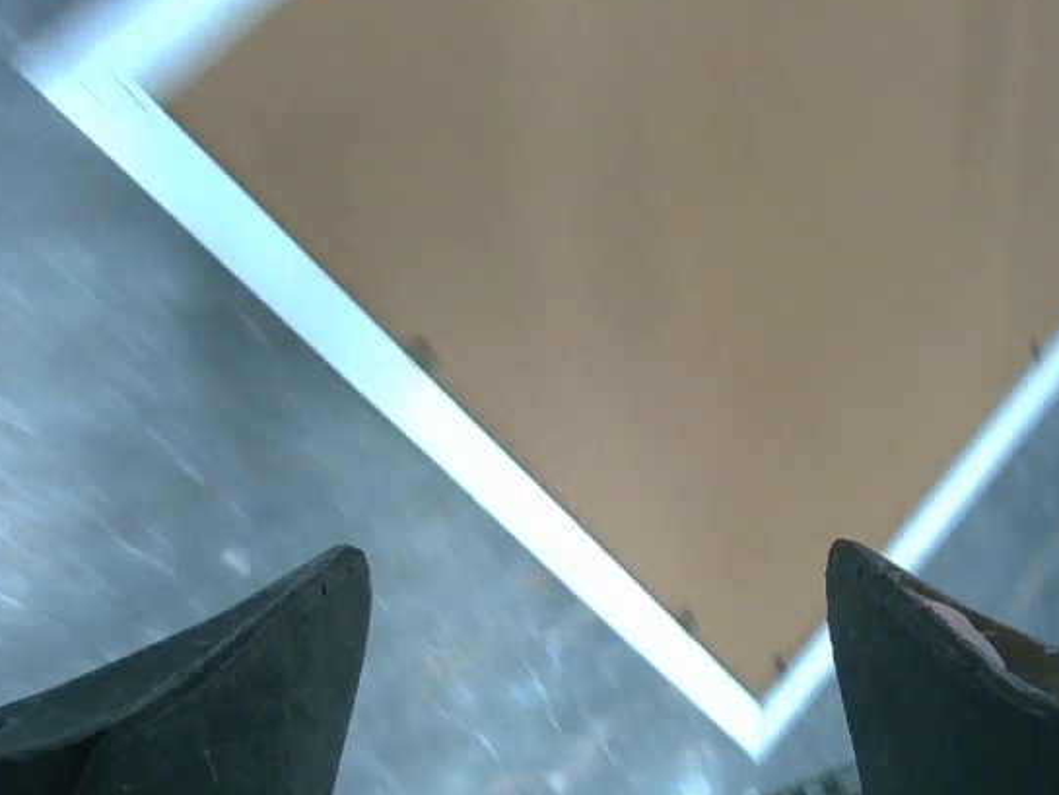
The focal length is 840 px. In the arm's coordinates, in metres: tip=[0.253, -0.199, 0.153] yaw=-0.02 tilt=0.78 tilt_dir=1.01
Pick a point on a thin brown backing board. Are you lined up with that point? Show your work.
Thin brown backing board: pixel (727, 220)
Spot straight below the gripper: (399, 424)
Gap right in the picture: about 0.124 m
Gap up in the picture: about 0.065 m
Picture right, in the arm's axes = (cos(yaw), sin(yaw)) = (cos(-0.02), sin(-0.02)) = (1.000, -0.020)
Picture up, in the arm's axes = (-sin(yaw), cos(yaw)) = (0.020, 1.000)
Move = gap right * picture right + gap up * picture up = 0.124 * (1.000, -0.020) + 0.065 * (0.020, 1.000) = (0.125, 0.063) m
Target = tip + move = (0.253, -0.199) + (0.125, 0.063) = (0.378, -0.136) m
Length of the move = sqrt(0.125^2 + 0.063^2) = 0.140 m
Lined up (within 0.02 m)? 0.140 >= 0.02, so no
